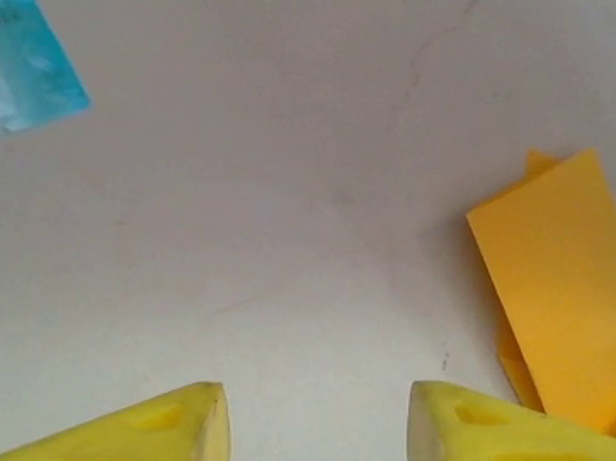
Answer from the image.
[request] How far away does the spot at column 475, row 29 sit from the point where this was shot in centimetres?
[reply] 31.0 cm
[request] For this image, determine the depth of the spot at column 392, row 293. [centimetres]
[reply] 26.4 cm
[request] Let me know the depth of the spot at column 492, row 436. [centimetres]
[reply] 7.5 cm
[request] i need the depth for the spot at column 237, row 79
[centimetres]
[reply] 25.4 cm
[request] what is distance between the spot at column 237, row 79 and the spot at column 392, row 293
[centimetres]
[reply] 10.2 cm
[request] Which one is less deep in the scene, the spot at column 606, row 116 or the spot at column 104, row 159?
[reply] the spot at column 104, row 159
